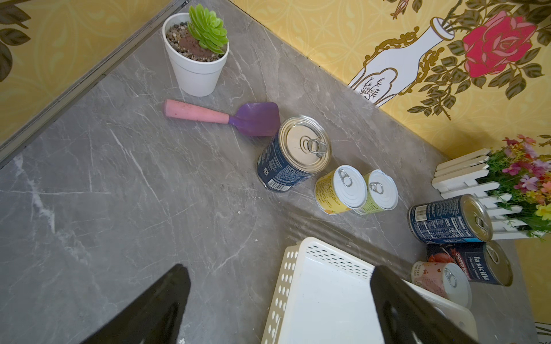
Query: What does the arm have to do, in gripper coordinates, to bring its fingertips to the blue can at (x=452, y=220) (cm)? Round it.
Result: The gripper should go 34 centimetres to the right, 17 centimetres down and 23 centimetres forward.
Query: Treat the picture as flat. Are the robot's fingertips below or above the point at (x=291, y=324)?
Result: In the picture, the robot's fingertips are above the point at (x=291, y=324).
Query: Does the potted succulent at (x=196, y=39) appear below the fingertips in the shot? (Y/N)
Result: N.
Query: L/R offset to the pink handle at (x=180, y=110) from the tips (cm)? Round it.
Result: Just about 15 centimetres to the left.
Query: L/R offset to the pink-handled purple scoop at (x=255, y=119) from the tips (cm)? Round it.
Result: Just about 4 centimetres to the left.
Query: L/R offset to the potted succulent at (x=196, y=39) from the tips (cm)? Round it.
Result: Just about 12 centimetres to the left.
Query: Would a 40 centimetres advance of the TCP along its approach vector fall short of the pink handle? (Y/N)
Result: N
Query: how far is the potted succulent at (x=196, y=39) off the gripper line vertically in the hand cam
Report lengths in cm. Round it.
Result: Jog 12 centimetres up.
